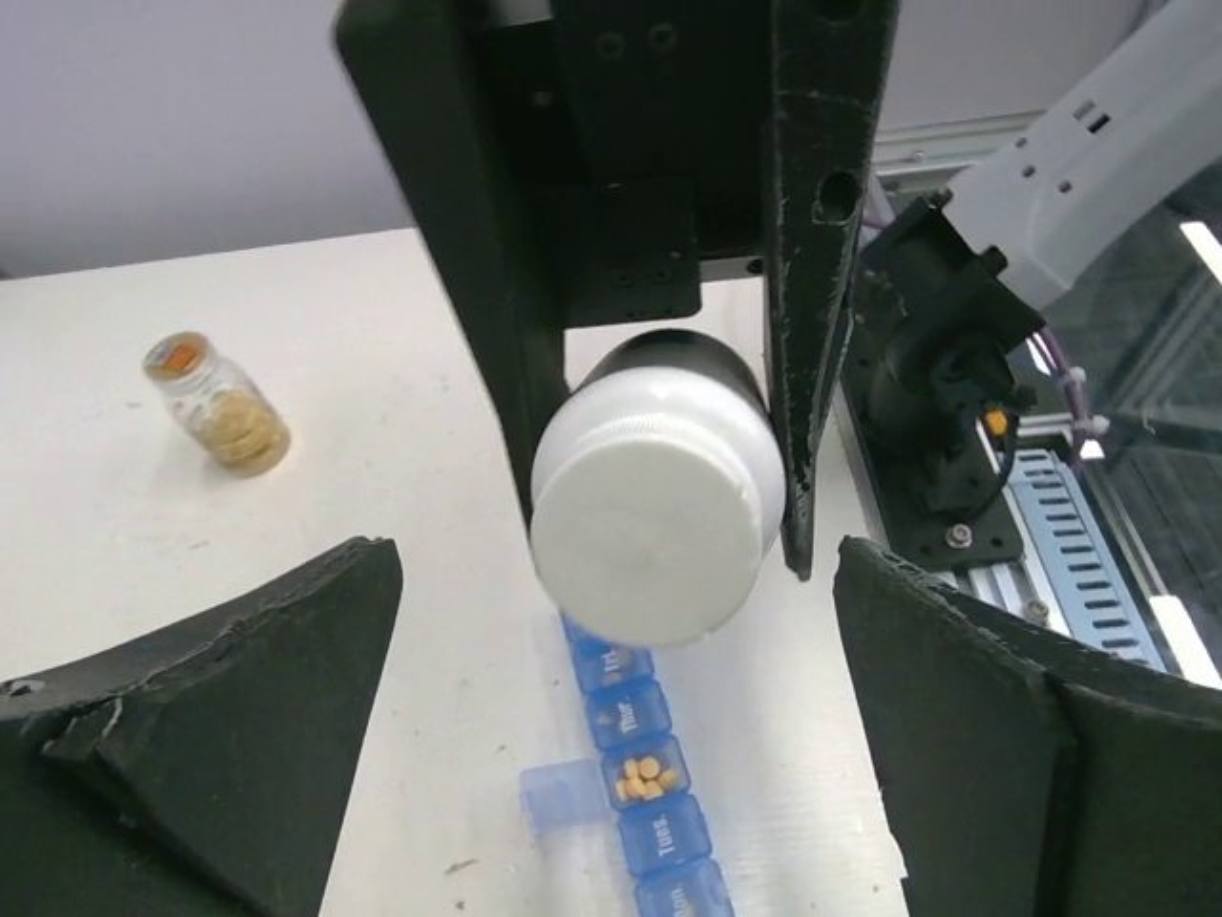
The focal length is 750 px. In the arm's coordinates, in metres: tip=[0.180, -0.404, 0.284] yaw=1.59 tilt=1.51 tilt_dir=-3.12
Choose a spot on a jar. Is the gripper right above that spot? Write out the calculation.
Jar: pixel (214, 400)
Where the gripper would land: (612, 556)
Error right in the picture ≈ -0.267 m
Error up in the picture ≈ 0.224 m
Picture right, in the arm's axes = (cos(yaw), sin(yaw)) = (cos(1.59), sin(1.59)) = (-0.019, 1.000)
Picture up, in the arm's axes = (-sin(yaw), cos(yaw)) = (-1.000, -0.019)
Move = error right * picture right + error up * picture up = -0.267 * (-0.019, 1.000) + 0.224 * (-1.000, -0.019) = (-0.219, -0.271) m
Target = tip + move = (0.180, -0.404) + (-0.219, -0.271) = (-0.039, -0.675) m
Distance to move = sqrt((-0.219)^2 + (-0.271)^2) = 0.348 m
Lined up (within 0.02 m)? 0.348 >= 0.02, so no
